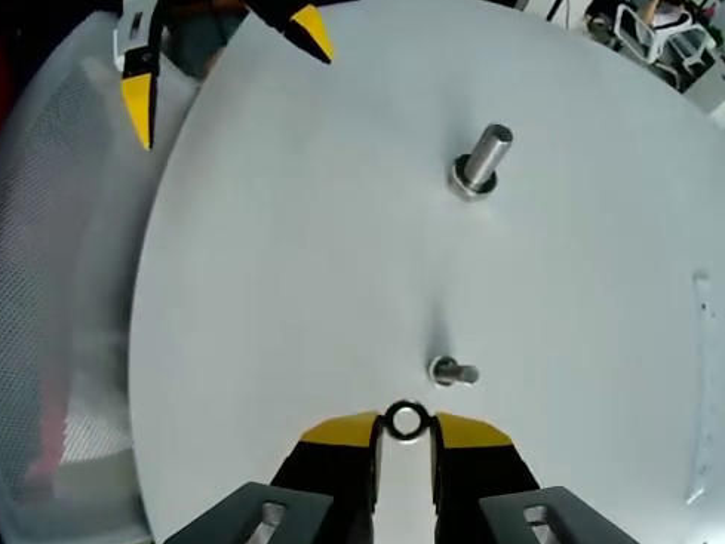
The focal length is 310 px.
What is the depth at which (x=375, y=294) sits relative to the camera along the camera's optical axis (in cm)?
20.7

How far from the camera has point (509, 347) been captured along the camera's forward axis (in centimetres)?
19.7

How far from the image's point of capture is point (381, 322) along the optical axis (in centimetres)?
20.2

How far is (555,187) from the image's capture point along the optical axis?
0.767 ft

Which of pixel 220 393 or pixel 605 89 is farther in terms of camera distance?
pixel 605 89

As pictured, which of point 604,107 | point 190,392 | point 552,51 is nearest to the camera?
point 190,392

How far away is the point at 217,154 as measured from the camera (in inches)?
9.41

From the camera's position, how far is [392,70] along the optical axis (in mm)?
267

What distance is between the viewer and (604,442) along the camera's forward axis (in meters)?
0.173

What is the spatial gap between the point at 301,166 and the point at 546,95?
278mm

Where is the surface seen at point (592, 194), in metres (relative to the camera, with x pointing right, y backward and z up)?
(0.215, -0.234, 0.076)

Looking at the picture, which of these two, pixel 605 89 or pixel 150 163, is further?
pixel 605 89

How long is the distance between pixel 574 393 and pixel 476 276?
0.122m

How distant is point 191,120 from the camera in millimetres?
252

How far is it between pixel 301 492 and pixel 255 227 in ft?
0.624

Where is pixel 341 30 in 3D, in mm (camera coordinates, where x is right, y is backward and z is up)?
(-32, -290, 283)

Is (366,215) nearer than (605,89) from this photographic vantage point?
Yes

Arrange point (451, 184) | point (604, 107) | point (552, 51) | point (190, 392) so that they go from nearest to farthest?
point (190, 392)
point (451, 184)
point (604, 107)
point (552, 51)

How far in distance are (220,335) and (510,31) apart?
49.3 centimetres

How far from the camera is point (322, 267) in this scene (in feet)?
0.694

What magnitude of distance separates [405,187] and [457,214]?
0.143 ft

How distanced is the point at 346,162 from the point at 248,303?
0.127 metres

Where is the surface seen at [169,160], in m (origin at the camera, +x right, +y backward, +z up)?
(-0.181, -0.240, 0.103)
